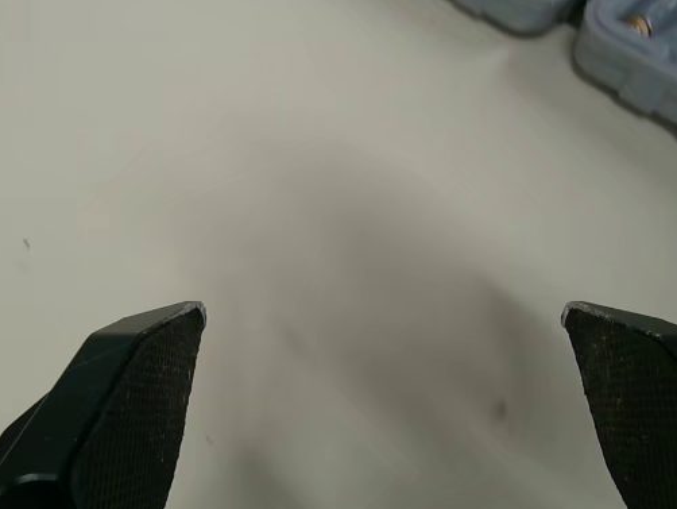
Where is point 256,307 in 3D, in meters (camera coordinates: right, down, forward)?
(-0.023, 0.015, 0.151)

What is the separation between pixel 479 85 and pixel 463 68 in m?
0.010

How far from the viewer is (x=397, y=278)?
156 mm

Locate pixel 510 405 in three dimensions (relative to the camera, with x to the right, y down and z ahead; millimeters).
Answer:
(43, 38, 132)

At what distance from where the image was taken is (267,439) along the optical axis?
5.12 inches

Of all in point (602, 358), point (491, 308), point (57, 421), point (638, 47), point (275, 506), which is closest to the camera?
point (57, 421)

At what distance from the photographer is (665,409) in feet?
0.231

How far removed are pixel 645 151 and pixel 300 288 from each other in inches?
5.09

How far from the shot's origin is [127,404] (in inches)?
2.58

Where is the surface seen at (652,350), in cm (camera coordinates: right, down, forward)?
(4.4, 1.4, 7.4)

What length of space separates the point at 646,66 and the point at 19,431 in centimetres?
20.3

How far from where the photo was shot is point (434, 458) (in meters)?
0.128

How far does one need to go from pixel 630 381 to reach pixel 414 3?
0.605 feet

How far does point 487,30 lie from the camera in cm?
21.2

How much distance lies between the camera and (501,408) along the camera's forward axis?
0.132 m

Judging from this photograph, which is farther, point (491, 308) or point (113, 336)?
point (491, 308)

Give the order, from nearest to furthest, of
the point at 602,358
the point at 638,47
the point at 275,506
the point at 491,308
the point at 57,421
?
1. the point at 57,421
2. the point at 602,358
3. the point at 275,506
4. the point at 491,308
5. the point at 638,47

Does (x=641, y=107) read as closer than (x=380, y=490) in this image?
No

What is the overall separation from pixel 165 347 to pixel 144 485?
20 millimetres

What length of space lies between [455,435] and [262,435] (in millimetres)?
48

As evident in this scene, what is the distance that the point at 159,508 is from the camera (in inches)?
2.96

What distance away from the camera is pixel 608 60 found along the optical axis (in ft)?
0.620
